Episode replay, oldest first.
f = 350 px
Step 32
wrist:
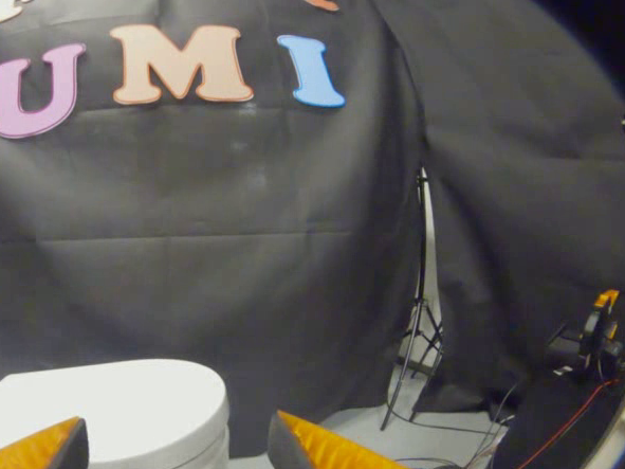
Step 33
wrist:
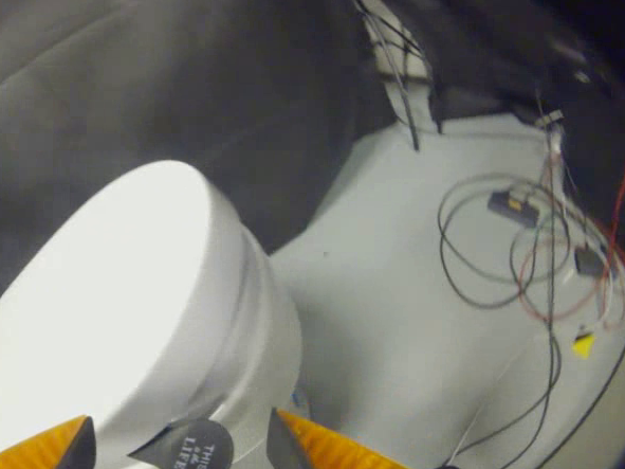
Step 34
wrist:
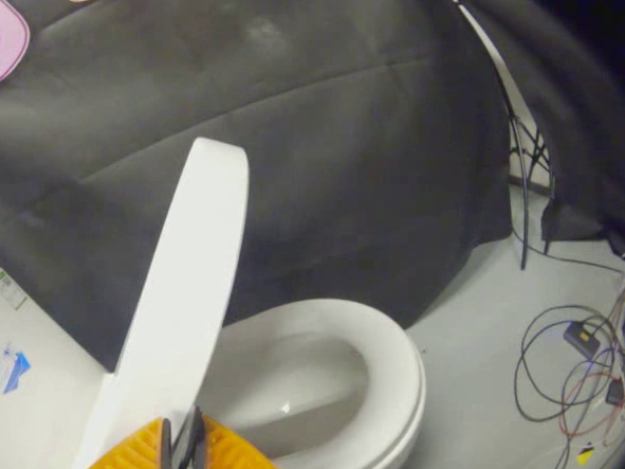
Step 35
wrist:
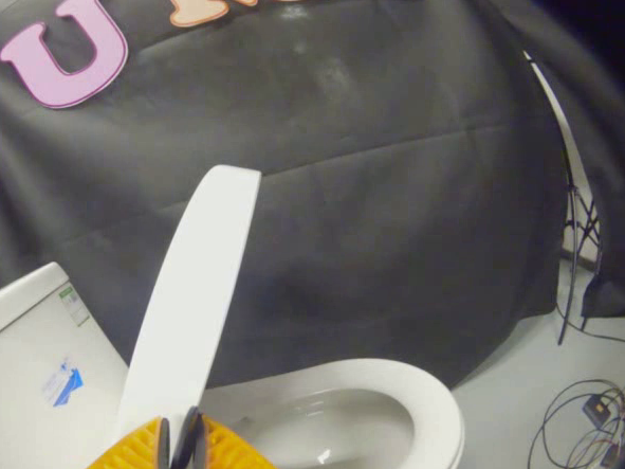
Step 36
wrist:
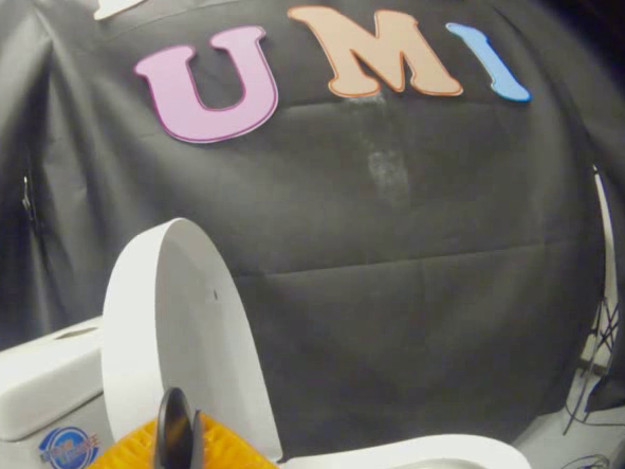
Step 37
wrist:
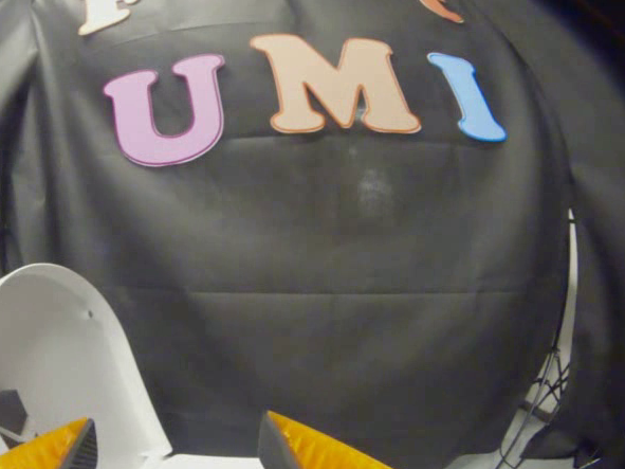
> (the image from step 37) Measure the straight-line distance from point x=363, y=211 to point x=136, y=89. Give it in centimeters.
Close to 65.6 centimetres.
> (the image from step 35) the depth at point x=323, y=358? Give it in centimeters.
It's about 75.6 centimetres away.
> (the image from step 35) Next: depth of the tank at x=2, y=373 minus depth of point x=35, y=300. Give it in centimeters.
About -9.8 centimetres.
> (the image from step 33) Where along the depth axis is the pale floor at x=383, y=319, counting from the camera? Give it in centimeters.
The camera is 68.7 centimetres from the pale floor at x=383, y=319.
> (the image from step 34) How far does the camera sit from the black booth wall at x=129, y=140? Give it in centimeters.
Roughly 56.5 centimetres from the viewpoint.
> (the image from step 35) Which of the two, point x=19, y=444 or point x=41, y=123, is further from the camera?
Point x=41, y=123 sits farther back.
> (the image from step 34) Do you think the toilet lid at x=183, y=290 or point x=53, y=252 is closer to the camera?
The toilet lid at x=183, y=290 is closer to the camera.
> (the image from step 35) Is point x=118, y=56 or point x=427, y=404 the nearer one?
Point x=427, y=404 is closer.
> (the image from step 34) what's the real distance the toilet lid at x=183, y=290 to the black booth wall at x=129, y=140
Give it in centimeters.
roughly 56.7 centimetres
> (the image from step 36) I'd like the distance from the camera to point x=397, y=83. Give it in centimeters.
Approximately 72.0 centimetres.
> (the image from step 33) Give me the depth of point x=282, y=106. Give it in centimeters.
Roughly 69.7 centimetres.
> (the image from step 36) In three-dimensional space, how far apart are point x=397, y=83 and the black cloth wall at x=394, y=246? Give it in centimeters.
41.8 centimetres
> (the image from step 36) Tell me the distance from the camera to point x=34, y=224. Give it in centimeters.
I'd estimate 51.8 centimetres.
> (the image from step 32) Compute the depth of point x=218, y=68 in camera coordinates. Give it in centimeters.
Close to 83.3 centimetres.
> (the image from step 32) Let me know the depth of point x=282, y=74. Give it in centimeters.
Roughly 91.3 centimetres from the viewpoint.
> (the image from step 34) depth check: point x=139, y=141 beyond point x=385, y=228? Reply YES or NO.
NO.
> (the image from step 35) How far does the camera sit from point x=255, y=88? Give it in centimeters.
61.7 centimetres or so.
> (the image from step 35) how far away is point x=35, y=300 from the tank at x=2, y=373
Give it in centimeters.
~12.5 centimetres
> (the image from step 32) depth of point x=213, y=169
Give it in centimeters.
About 82.0 centimetres from the camera.
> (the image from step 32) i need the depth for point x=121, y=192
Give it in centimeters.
73.0 centimetres.
